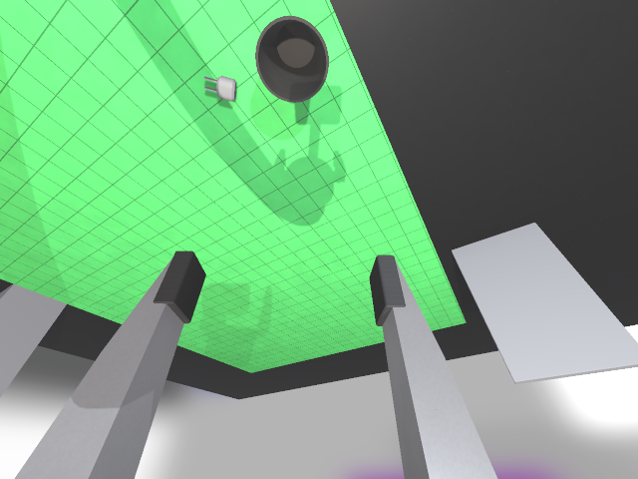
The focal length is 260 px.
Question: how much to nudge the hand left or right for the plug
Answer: 118 mm to the left

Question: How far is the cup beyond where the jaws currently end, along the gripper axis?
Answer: About 353 mm

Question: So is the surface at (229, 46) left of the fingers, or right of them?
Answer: Left

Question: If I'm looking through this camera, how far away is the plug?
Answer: About 361 mm

